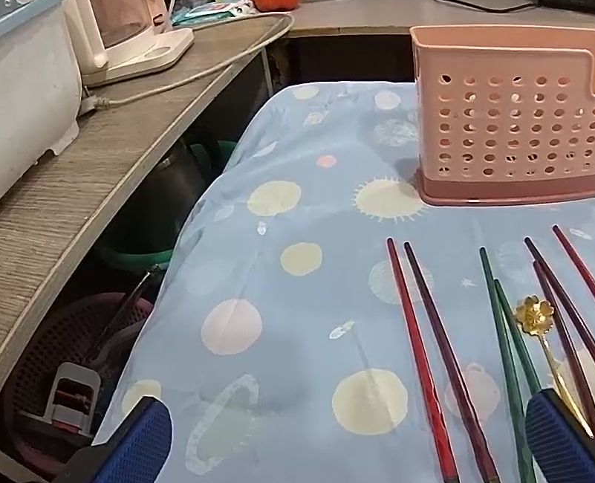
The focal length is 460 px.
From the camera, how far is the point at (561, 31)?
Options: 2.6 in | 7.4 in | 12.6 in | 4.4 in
12.6 in
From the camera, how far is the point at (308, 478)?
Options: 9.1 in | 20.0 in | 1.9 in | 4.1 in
9.1 in
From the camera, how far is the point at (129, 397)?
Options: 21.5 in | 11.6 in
11.6 in
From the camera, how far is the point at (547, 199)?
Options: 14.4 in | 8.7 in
14.4 in
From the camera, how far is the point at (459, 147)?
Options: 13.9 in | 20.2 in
13.9 in
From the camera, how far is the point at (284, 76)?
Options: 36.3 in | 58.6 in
36.3 in
